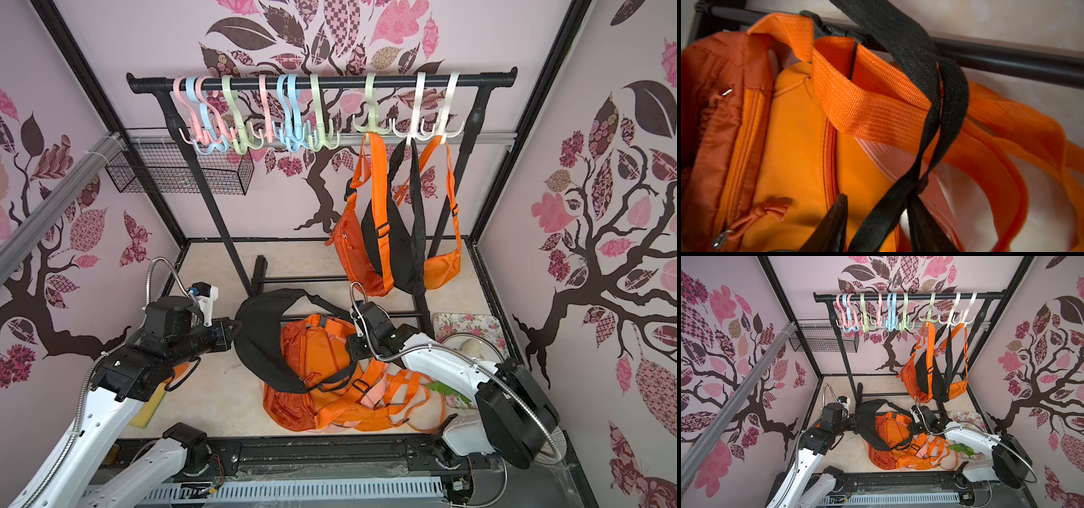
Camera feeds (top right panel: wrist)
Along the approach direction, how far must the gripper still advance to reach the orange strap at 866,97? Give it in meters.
0.033 meters.
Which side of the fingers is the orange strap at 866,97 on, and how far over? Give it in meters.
Left: 0.013 meters.
